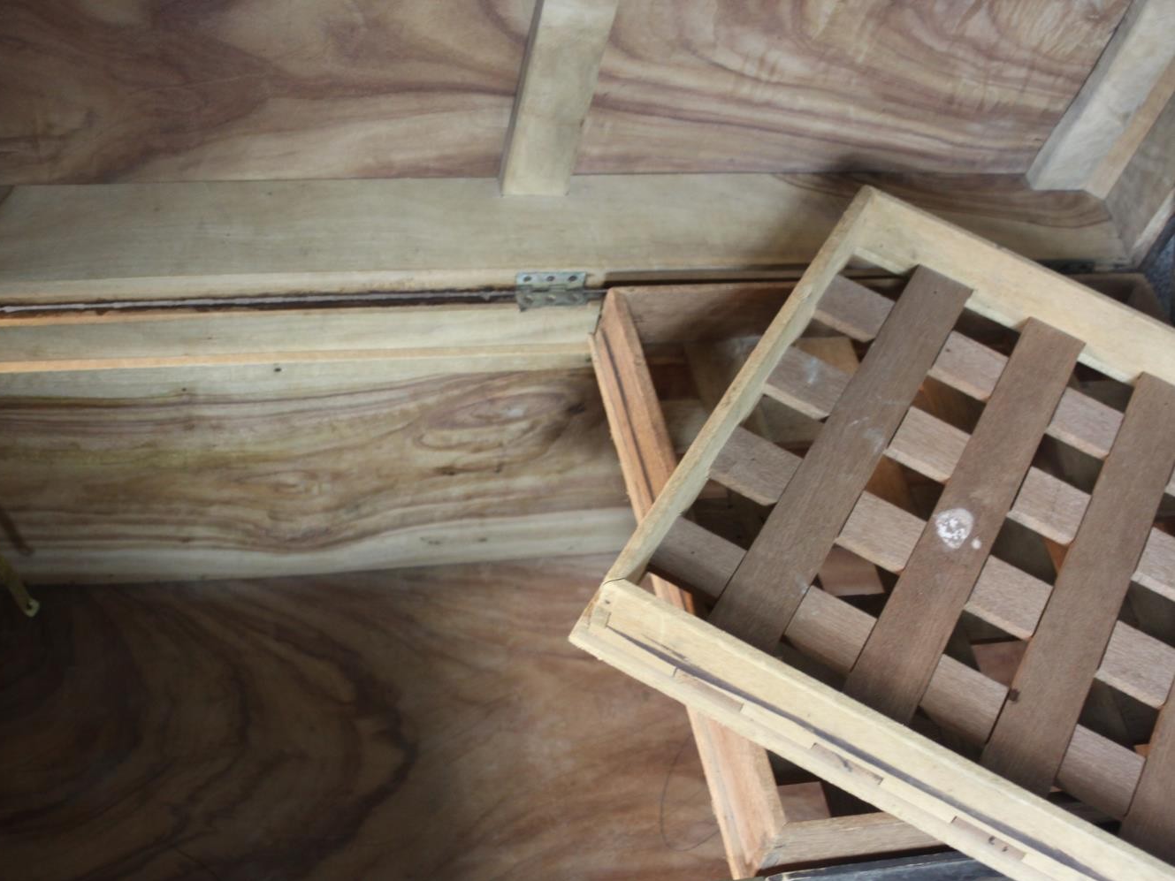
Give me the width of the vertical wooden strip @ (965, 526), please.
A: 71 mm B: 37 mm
B: 37 mm
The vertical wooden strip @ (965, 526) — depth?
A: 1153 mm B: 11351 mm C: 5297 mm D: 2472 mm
A: 1153 mm
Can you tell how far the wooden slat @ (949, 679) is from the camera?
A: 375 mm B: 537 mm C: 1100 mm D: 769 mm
C: 1100 mm
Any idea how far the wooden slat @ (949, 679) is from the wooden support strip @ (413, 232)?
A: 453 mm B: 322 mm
A: 453 mm
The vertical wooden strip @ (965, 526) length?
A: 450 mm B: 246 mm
B: 246 mm
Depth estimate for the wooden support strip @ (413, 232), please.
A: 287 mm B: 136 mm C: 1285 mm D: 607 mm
C: 1285 mm
